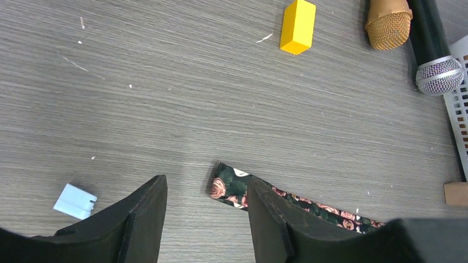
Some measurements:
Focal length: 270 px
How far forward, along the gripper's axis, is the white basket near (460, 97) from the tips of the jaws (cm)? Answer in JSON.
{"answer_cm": 21.8}
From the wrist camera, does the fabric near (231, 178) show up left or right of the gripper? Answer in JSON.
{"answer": "right"}
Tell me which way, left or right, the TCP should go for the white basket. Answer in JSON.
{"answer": "right"}
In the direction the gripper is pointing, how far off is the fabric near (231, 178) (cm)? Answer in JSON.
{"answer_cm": 6.3}
